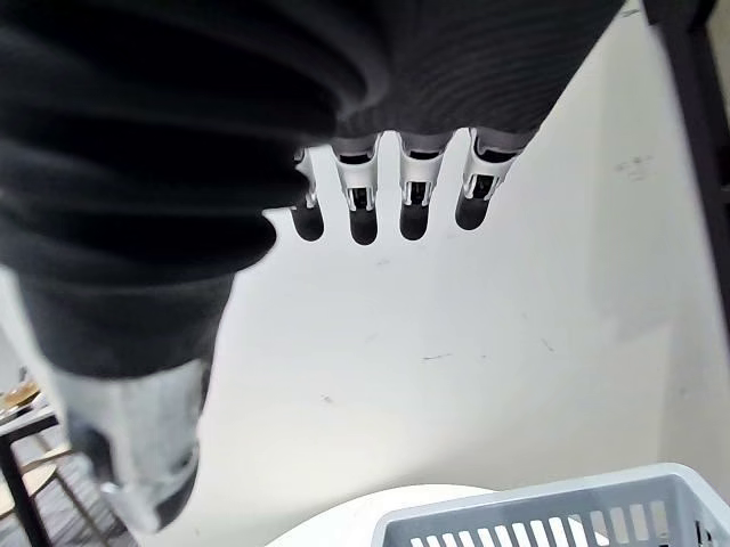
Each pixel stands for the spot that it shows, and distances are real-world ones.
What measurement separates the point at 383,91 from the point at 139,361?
0.071m

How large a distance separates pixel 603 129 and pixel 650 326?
31.9 centimetres

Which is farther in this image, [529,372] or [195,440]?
[529,372]

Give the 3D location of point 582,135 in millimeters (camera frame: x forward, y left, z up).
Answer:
(526, -346, 233)

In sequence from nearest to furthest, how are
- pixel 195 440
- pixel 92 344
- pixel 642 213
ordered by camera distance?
pixel 92 344 < pixel 195 440 < pixel 642 213

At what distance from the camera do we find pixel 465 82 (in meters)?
0.068

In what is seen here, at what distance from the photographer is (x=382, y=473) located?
677 mm

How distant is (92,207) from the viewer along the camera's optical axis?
51 mm

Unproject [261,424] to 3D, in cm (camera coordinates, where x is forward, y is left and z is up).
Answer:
(70.3, 19.2, -28.1)

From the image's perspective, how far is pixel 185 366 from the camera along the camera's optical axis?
0.073 meters

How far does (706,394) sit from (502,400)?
31.8cm

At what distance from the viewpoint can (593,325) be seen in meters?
0.565

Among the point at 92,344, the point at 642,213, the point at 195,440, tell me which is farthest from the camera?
the point at 642,213

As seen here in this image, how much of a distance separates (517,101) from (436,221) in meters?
0.523

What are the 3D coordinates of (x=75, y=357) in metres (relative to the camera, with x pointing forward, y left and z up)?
(0.064, 0.052, -0.013)

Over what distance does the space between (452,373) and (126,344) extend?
0.620 m

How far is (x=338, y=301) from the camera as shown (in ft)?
2.094

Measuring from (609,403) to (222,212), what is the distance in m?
0.720

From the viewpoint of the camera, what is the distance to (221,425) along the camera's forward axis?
2.354 feet

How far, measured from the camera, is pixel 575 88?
1.689ft

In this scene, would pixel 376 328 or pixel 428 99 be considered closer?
pixel 428 99

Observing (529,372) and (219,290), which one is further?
(529,372)

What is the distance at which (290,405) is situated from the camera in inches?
26.94
